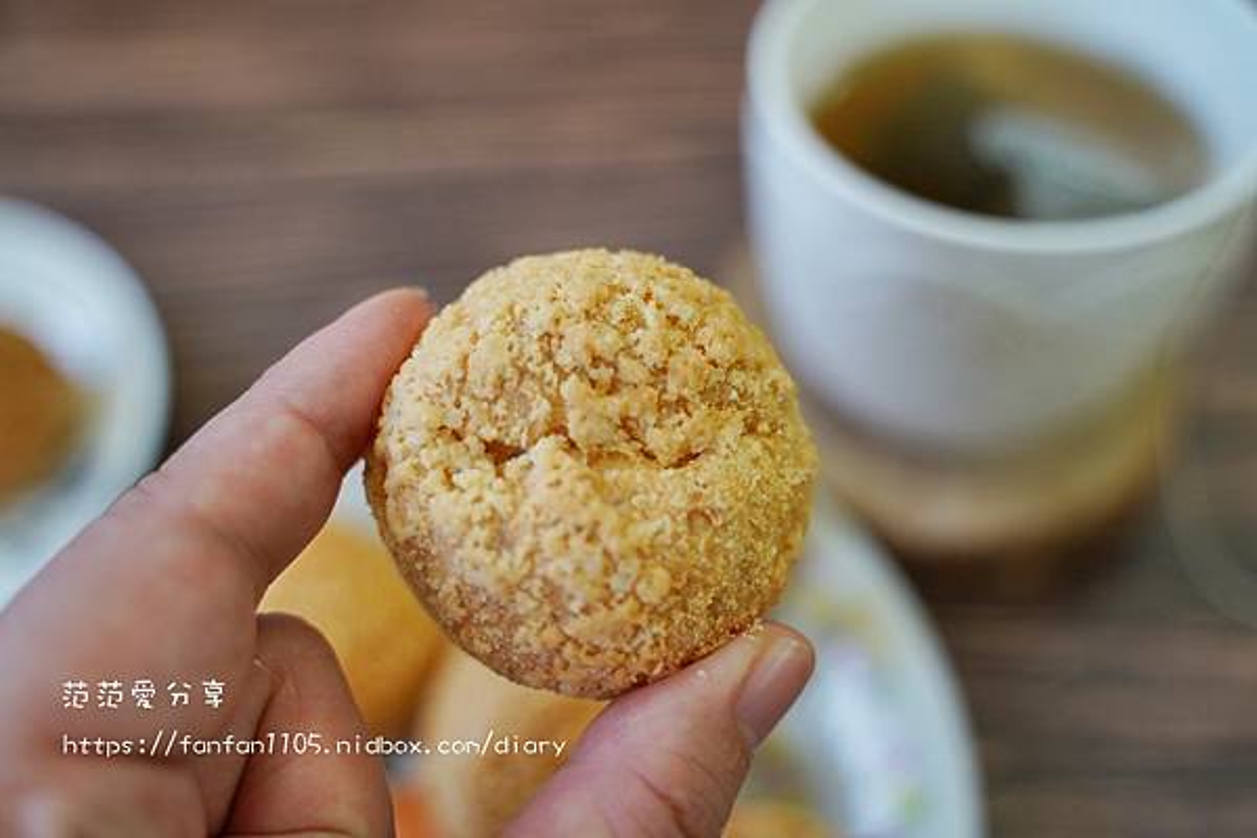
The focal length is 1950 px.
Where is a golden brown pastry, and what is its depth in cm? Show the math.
Location: (593, 472)
Endpoints: (543, 258), (640, 681)
Size in the image = √((640 − 543)² + (681 − 258)²) = 434 px
True size ≈ 4.9 cm
Distance = focal length × true size / size in the image = 1950 × 4.9 / 434 = 22.0 cm
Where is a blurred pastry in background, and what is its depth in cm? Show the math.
Location: (363, 621)
Endpoints: (315, 539), (413, 715)
Size in the image = √((413 − 315)² + (715 − 539)²) = 201 px
True size ≈ 3.1 cm
Distance = focal length × true size / size in the image = 1950 × 3.1 / 201 = 30.1 cm
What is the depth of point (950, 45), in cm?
31.7
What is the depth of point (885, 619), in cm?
31.5
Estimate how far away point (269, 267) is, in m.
0.372
